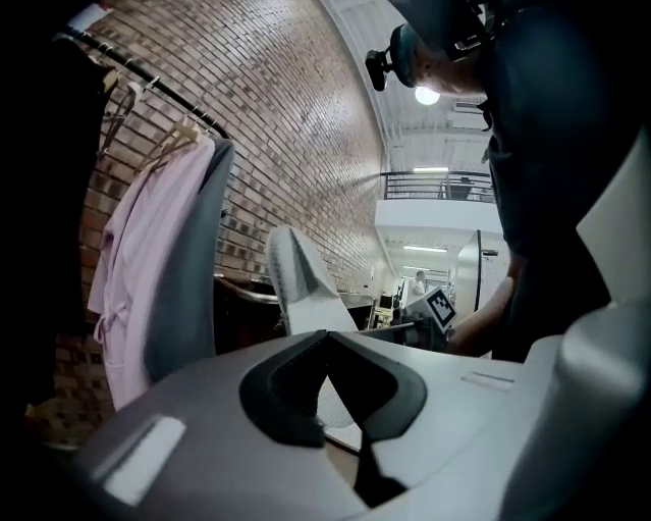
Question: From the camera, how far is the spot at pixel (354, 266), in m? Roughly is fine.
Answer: The spot at pixel (354, 266) appears at a camera distance of 2.3 metres.

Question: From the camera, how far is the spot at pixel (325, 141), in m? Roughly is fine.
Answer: The spot at pixel (325, 141) appears at a camera distance of 1.3 metres.

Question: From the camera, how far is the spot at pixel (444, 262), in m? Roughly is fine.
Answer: The spot at pixel (444, 262) appears at a camera distance of 4.1 metres.

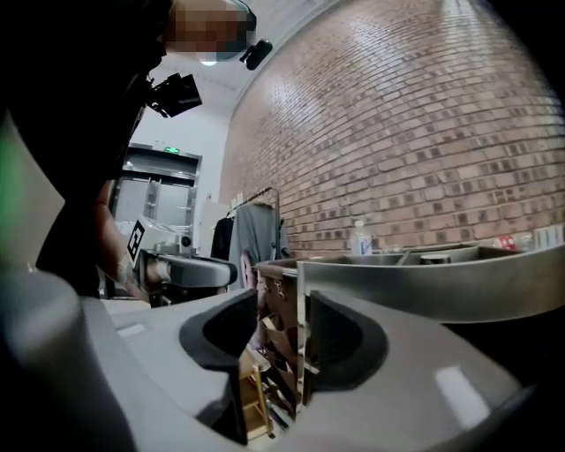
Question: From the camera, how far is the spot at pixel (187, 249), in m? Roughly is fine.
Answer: The spot at pixel (187, 249) appears at a camera distance of 0.2 metres.

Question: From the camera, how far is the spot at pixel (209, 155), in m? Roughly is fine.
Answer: The spot at pixel (209, 155) appears at a camera distance of 2.9 metres.

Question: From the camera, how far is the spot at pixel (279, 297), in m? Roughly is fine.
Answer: The spot at pixel (279, 297) appears at a camera distance of 0.4 metres.

